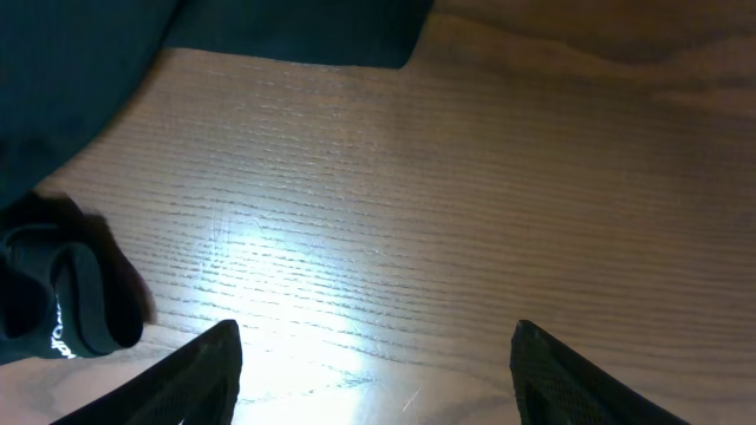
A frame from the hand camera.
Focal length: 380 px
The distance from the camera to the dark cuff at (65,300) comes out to 7.8 in.
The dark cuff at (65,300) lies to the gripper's left.
